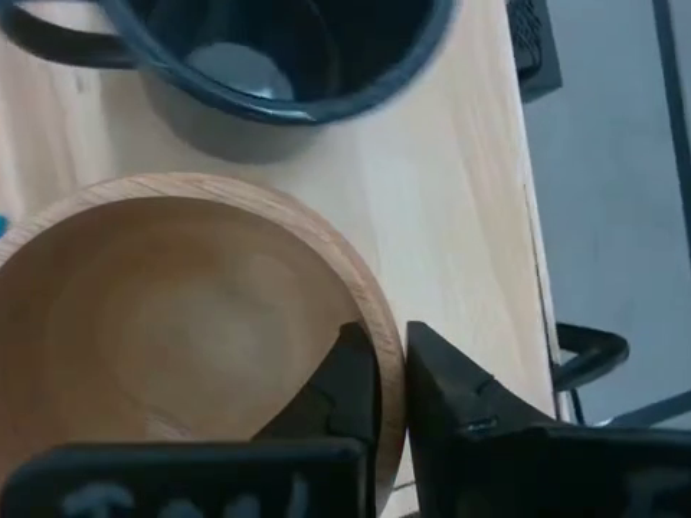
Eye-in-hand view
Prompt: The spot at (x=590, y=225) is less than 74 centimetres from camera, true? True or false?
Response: False

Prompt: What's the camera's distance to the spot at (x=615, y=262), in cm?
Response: The spot at (x=615, y=262) sits about 157.5 centimetres away.

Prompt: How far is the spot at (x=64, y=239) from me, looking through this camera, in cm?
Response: Close to 11.0 centimetres.

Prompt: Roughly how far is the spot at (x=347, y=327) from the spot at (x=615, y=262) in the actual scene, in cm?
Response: approx 172.5 centimetres

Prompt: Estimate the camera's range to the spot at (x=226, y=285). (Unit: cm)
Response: The camera is 14.5 centimetres from the spot at (x=226, y=285).

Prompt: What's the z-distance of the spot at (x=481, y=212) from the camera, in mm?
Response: It's 241 millimetres away.

